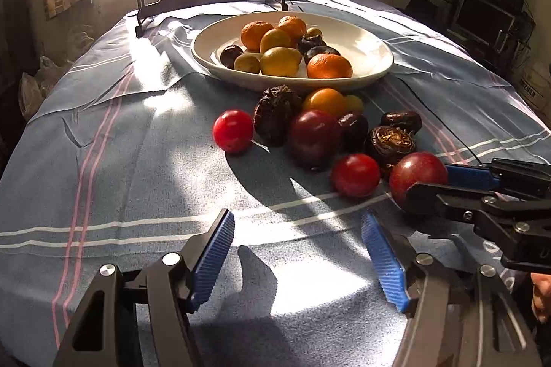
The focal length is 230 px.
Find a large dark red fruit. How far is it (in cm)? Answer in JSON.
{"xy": [315, 132], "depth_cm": 15.1}
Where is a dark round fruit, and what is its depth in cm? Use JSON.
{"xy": [231, 53], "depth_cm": 24.0}
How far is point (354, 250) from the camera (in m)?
0.128
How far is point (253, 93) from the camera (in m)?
0.224
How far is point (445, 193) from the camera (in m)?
0.109
